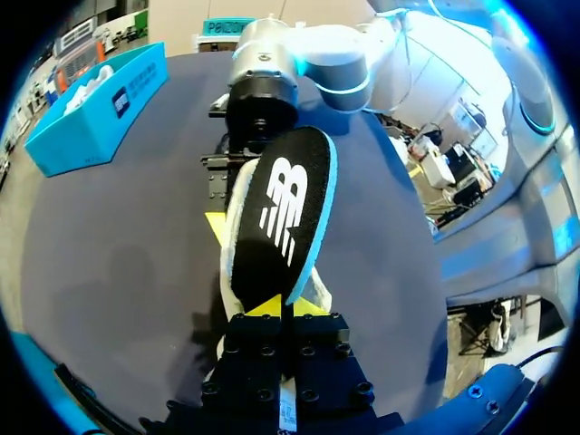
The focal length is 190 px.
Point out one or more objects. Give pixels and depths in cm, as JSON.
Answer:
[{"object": "insole", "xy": [285, 218], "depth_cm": 10.9}]

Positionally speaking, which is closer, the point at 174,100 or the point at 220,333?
the point at 220,333

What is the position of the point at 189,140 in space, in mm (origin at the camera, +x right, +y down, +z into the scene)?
(-174, -143, 284)

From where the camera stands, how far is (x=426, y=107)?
1.682 m

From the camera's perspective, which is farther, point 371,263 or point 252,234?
point 371,263

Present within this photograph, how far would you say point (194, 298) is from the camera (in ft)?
0.628

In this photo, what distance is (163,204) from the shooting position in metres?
0.228

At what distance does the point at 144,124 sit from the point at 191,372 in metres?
0.448

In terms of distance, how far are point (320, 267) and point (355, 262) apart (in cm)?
5.6

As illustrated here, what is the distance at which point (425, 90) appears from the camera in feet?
4.790

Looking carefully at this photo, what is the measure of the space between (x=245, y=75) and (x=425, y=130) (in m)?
2.670

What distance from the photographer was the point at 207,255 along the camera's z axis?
8.55 inches

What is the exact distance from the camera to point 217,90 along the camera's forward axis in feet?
1.215

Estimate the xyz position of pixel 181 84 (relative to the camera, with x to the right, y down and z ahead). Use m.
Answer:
(-0.294, -0.378, 0.364)

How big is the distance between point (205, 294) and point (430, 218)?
3.848ft

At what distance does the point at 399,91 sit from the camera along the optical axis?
161.8cm

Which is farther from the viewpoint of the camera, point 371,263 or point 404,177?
point 404,177

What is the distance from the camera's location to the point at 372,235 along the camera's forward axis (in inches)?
11.18
